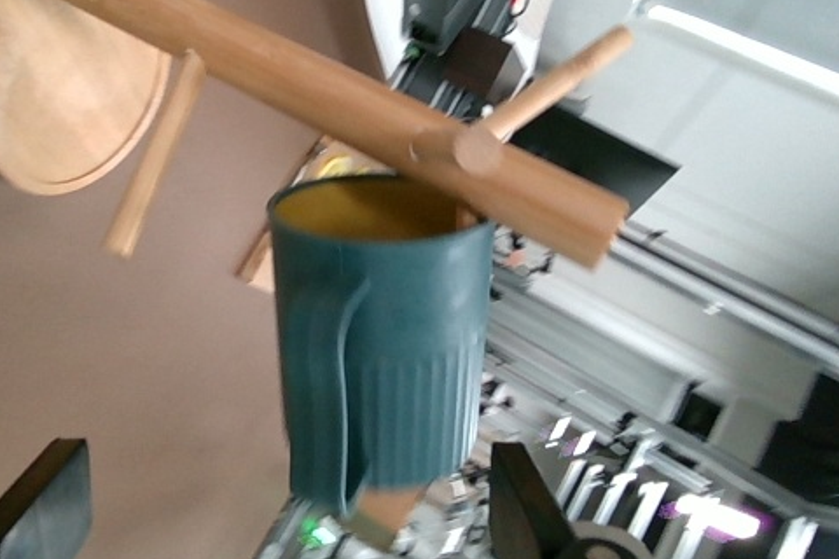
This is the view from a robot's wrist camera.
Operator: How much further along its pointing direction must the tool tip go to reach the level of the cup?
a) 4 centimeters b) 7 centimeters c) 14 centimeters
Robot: a) 4 centimeters
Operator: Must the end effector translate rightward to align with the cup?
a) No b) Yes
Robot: b) Yes
